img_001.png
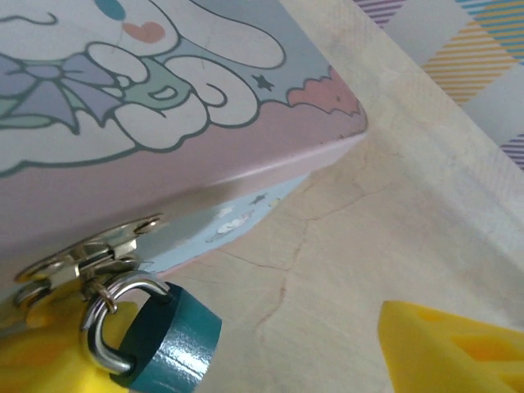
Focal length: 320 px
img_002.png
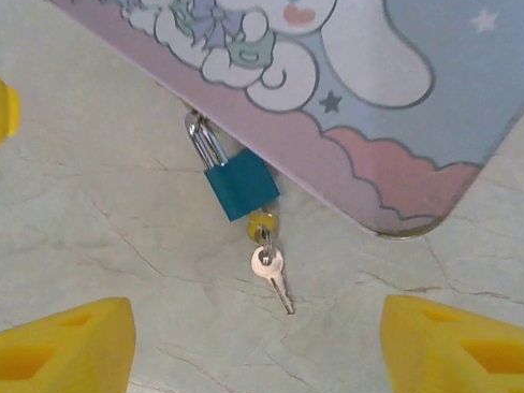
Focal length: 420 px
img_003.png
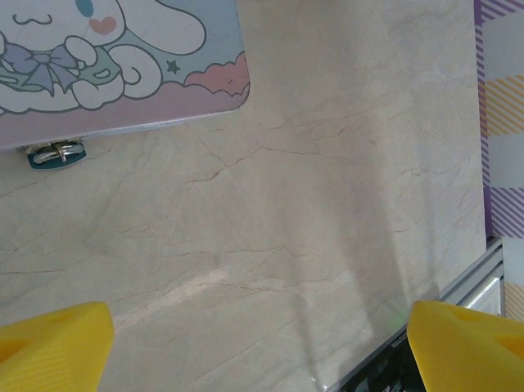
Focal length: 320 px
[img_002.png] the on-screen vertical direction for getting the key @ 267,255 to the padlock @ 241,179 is up
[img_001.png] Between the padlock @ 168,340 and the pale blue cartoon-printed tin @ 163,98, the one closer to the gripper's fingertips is the padlock.
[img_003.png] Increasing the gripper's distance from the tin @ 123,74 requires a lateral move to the right.
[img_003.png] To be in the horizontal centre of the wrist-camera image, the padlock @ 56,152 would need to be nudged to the right.
